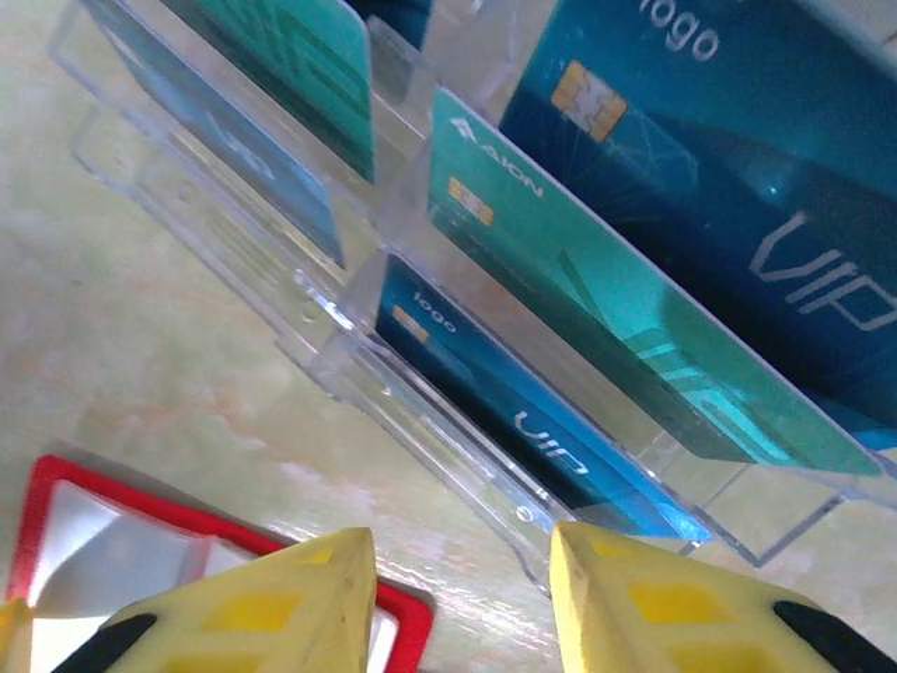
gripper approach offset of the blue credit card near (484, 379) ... 4.4 cm
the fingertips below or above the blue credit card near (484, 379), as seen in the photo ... below
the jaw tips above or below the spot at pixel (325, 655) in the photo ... above
